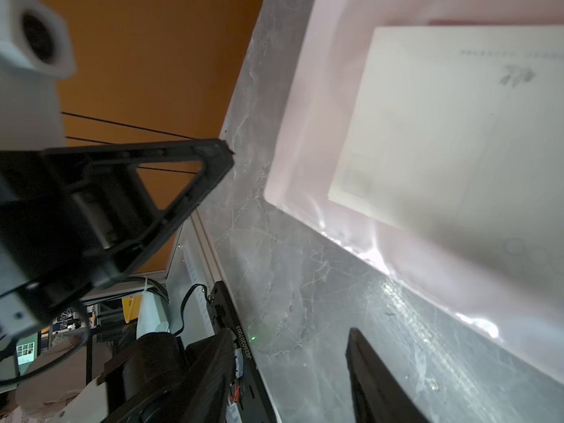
The pale card @ column 470, row 128 is at a depth of 106 mm.
The pale card @ column 470, row 128 and the surface at column 237, row 347 sit about 351 mm from each other.
In this image, the depth of the surface at column 280, row 353 is roughly 287 mm.
The surface at column 313, row 329 lies at a distance from the surface at column 91, row 192 of about 217 mm.
In this photo, of the surface at column 372, row 285 and the surface at column 158, row 356, the one closer to the camera is the surface at column 372, row 285.
